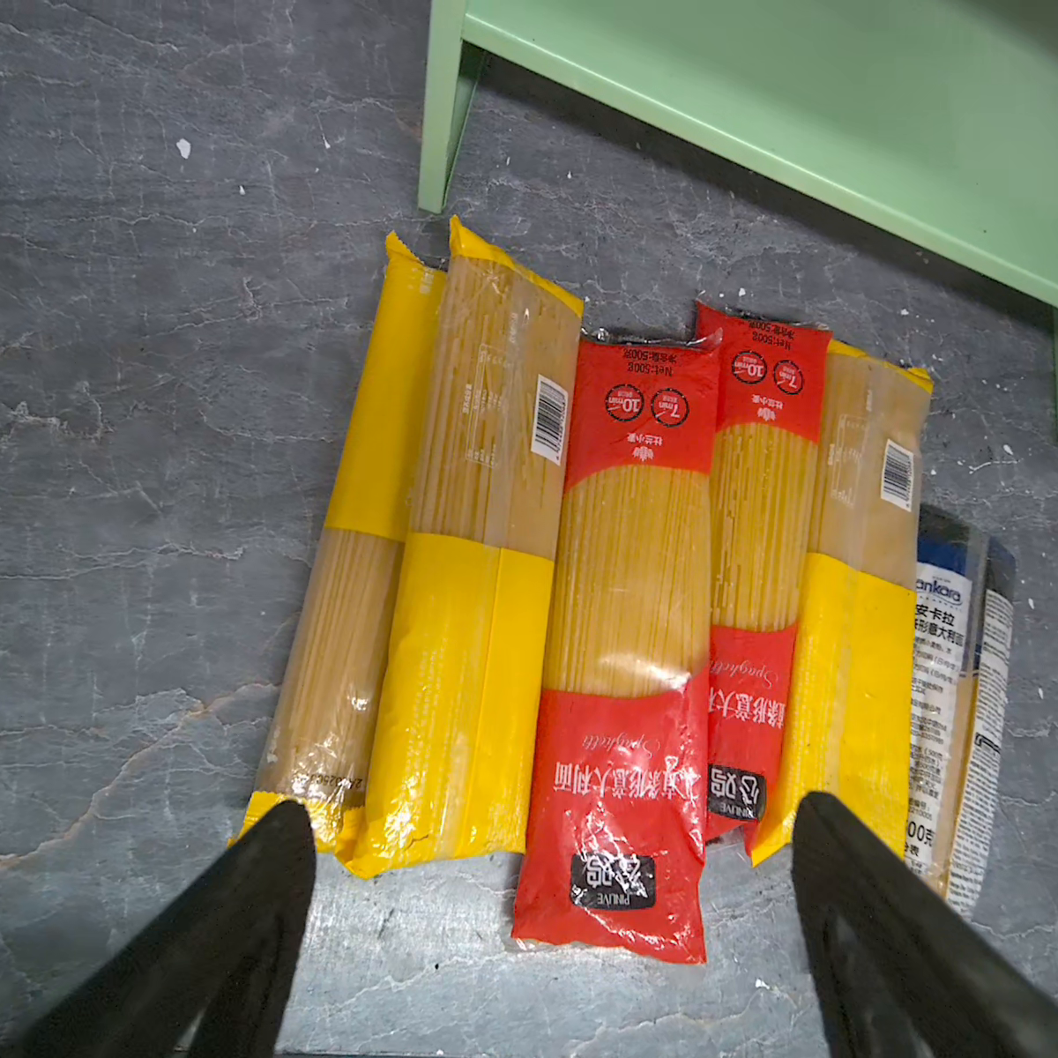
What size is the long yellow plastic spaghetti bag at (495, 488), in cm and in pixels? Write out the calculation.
Actual size ~ 25.5 cm
Opposite edges: (431, 860), (533, 273)
Size in the image = sqrt((533 - 431)**2 + (860 - 273)**2) = 596 px
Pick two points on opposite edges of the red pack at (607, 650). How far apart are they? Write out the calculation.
Actual size ~ 7.8 cm
Opposite edges: (547, 649), (706, 653)
Size in the image = sqrt((706 - 547)**2 + (653 - 649)**2) = 159 px
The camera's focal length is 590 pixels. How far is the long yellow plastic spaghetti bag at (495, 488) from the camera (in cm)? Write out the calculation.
Distance = focal length * actual size / size in the image = 590 * 25.5 / 596 = 25.2 cm
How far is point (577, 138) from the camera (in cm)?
38.0
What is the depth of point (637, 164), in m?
0.389
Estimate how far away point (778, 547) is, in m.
0.319
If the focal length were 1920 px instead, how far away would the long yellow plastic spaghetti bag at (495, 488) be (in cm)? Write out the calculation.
Distance = focal length * actual size / size in the image = 1920 * 25.5 / 596 = 82.1 cm
